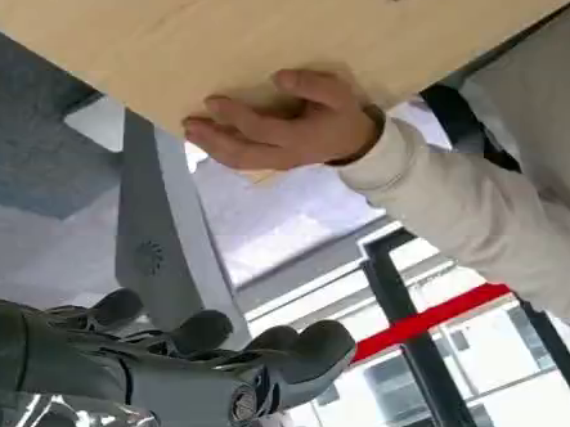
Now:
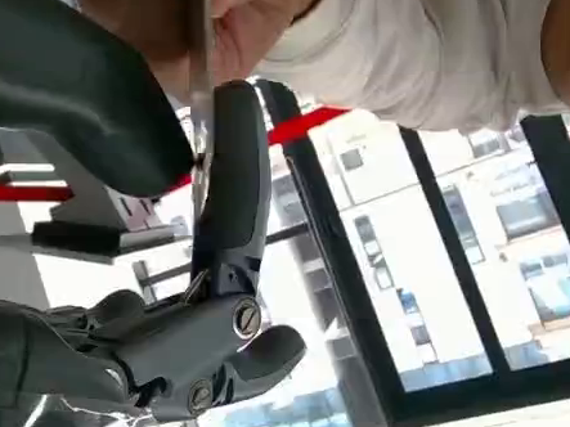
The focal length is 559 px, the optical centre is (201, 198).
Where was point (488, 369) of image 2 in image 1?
out of view
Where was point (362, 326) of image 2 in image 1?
out of view
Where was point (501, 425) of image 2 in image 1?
out of view
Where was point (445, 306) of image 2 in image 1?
out of view
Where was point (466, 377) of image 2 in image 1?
out of view
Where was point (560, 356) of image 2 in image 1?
out of view
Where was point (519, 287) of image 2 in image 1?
out of view
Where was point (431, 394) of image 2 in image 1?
out of view
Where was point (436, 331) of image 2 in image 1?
out of view
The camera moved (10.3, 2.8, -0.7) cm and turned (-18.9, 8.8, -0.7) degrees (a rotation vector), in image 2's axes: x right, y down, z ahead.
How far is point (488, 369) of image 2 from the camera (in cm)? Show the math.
Match in image 1: out of view, so can't triangulate
Estimated depth ~ 318.5 cm
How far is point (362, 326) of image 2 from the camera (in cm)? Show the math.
Match in image 1: out of view, so can't triangulate
Estimated depth ~ 337.3 cm
